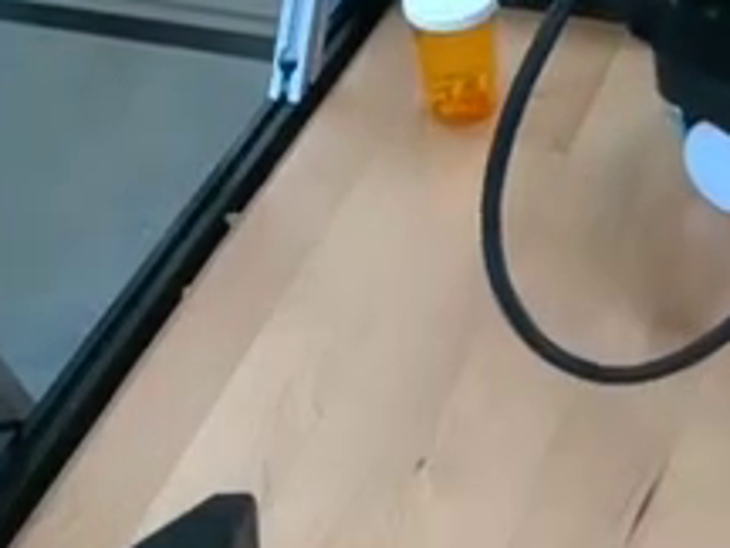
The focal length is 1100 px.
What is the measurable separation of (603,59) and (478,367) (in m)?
0.214

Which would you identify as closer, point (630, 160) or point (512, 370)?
point (512, 370)

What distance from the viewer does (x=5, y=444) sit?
451 millimetres

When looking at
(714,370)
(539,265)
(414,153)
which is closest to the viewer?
(714,370)

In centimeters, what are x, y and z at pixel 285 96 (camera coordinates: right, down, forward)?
(-4.2, -9.5, 59.9)

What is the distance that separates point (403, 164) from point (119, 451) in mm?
202

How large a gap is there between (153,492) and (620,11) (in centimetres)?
35.7

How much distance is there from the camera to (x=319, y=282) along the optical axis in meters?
0.506

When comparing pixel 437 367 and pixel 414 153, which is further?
pixel 414 153

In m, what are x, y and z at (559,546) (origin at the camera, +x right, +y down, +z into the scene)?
(0.071, 0.099, 0.389)

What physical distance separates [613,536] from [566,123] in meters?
0.237

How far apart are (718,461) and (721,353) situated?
2.10 inches

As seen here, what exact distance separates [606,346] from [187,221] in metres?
0.220

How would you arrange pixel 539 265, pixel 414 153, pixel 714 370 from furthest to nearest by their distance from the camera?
pixel 414 153, pixel 539 265, pixel 714 370

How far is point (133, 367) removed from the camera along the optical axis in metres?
0.491

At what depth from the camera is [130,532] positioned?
42.5 centimetres

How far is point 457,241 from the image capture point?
20.04 inches

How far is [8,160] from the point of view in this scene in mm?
1722

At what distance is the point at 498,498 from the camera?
408 mm

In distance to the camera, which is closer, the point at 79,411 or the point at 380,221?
the point at 79,411

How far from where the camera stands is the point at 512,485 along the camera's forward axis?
0.411 meters

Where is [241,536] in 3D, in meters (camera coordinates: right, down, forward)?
(-0.010, 0.022, 0.092)

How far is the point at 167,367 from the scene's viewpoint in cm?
48.4
